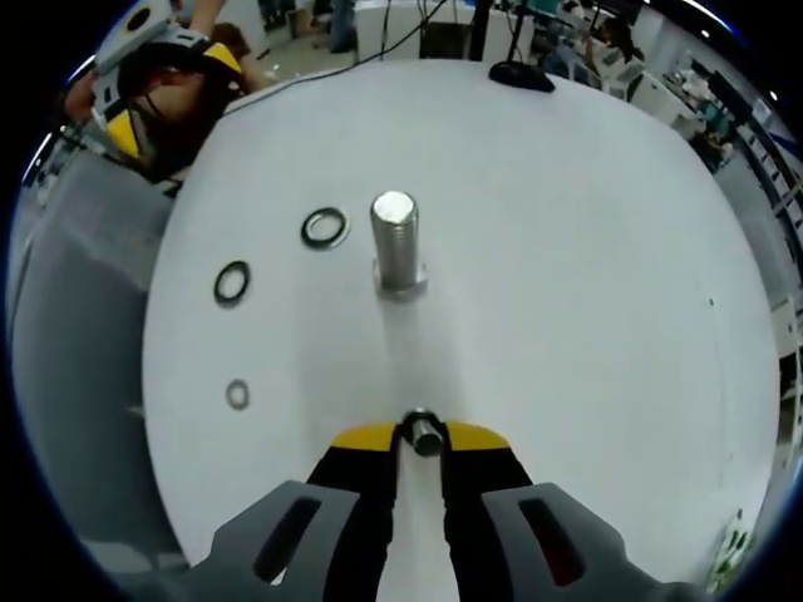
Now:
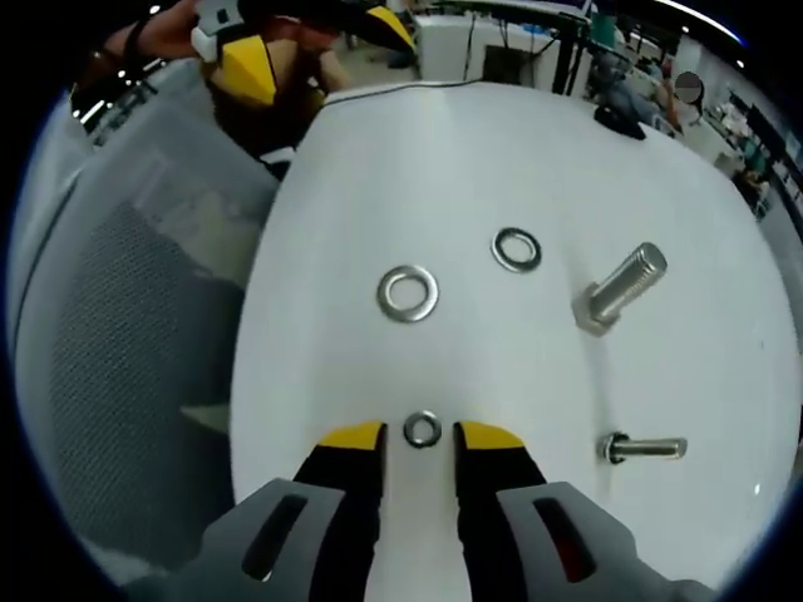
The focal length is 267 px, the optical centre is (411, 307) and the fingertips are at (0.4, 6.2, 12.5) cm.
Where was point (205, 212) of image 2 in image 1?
[123, 241]
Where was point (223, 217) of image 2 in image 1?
[137, 242]
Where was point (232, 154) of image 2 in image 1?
[136, 189]
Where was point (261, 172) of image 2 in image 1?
[159, 197]
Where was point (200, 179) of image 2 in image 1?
[115, 216]
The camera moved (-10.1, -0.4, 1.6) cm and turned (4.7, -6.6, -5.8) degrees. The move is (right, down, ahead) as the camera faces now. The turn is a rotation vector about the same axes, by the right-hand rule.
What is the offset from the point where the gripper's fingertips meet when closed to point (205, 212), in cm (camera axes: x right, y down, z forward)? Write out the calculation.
In image 1: (123, 241)
Lens distortion: too large to triangulate
Estimated depth ≈ 17.2 cm
Right of the camera ≈ -18.2 cm
Down from the camera ≈ -8.4 cm
From the fingertips = (right, down, depth) - fingertips = (-18.2, -8.4, 17.2) - (0.4, 6.2, 12.5) = (-18.6, -14.6, 4.7) cm
Is that point where the fingertips would close? no
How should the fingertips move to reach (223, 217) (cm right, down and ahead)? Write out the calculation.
In image 1: (137, 242)
Lens distortion: too large to triangulate
Estimated depth ≈ 18.9 cm
Right of the camera ≈ -17.0 cm
Down from the camera ≈ -8.2 cm
From the fingertips = (right, down, depth) - fingertips = (-17.0, -8.2, 18.9) - (0.4, 6.2, 12.5) = (-17.4, -14.4, 6.4) cm
Is that point where the fingertips would close? no
